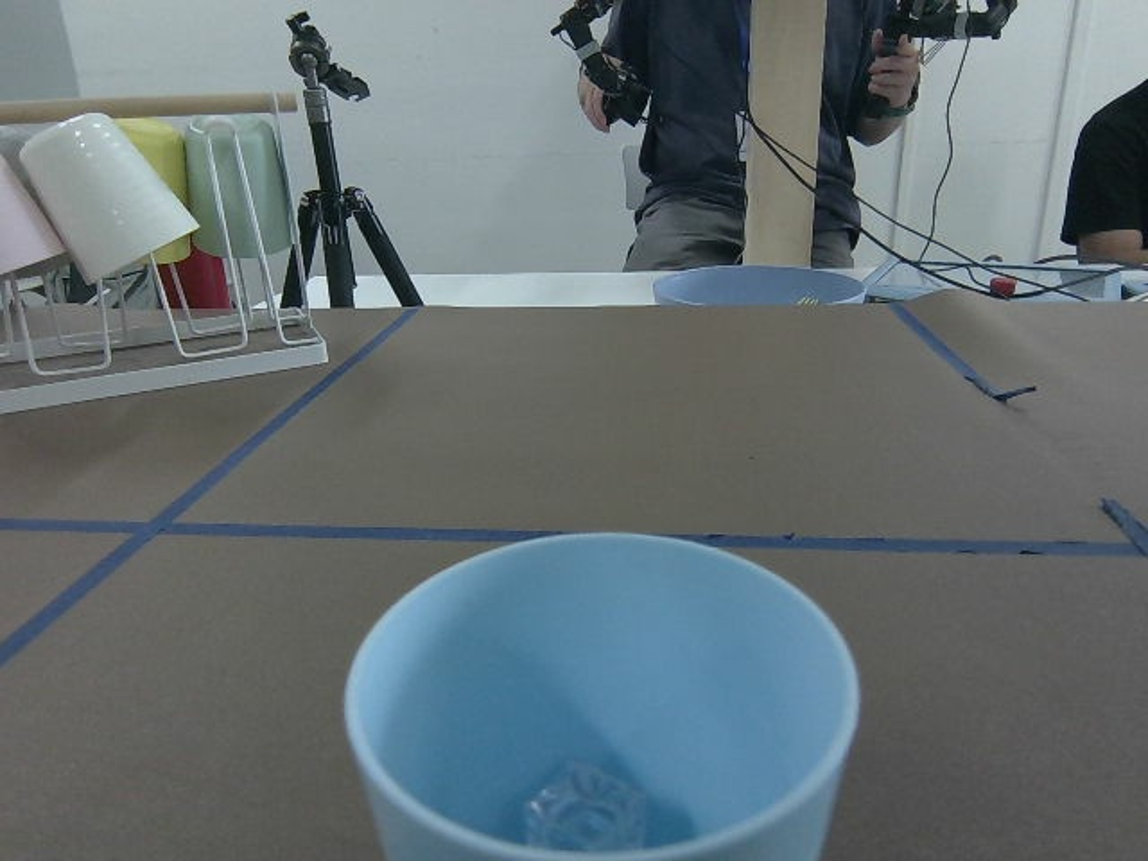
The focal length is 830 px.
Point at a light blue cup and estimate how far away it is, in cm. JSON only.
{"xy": [659, 662], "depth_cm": 16.4}
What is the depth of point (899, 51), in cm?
131.5
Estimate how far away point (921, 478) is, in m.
0.376
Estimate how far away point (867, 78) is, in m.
1.409
